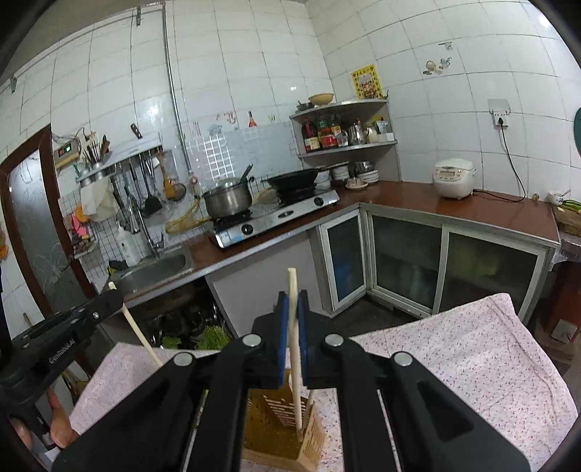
Q1. So how far is the holder at (276, 428) from the point at (467, 230)?
A1. 37.1 inches.

Q2. Looking at this photo, what's the depth of the holder at (276, 428)?
A2. 9.5 inches.

Q3. What is the distance between the camera and the point at (259, 342)?
A3. 3.0 inches.

Q4. If you stretched a string from the point at (267, 307) straight to the point at (442, 304), how long would it be?
A4. 36.7 inches.

